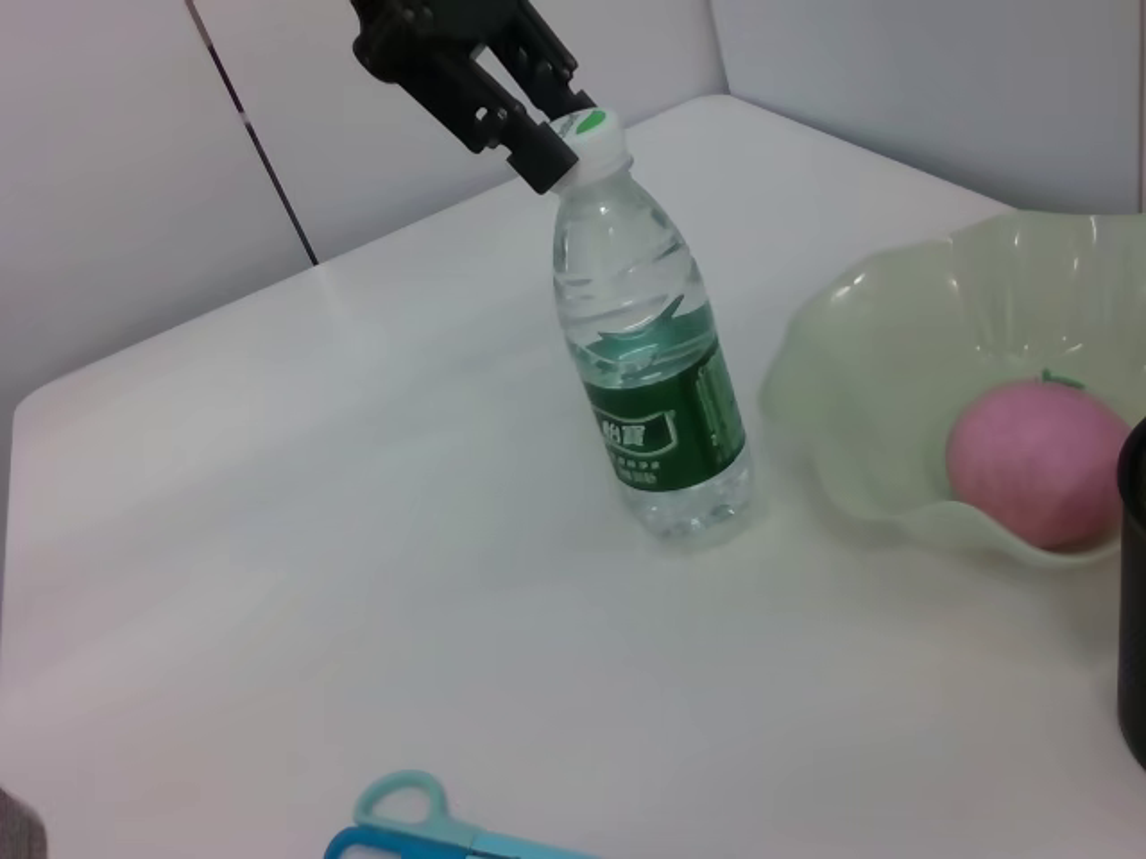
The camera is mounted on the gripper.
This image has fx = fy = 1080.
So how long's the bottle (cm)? 18.1 cm
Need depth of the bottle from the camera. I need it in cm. 40.9 cm
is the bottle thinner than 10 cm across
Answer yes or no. Yes
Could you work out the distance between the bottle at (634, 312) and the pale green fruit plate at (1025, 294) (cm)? 20.8 cm
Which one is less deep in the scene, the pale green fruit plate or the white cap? The white cap
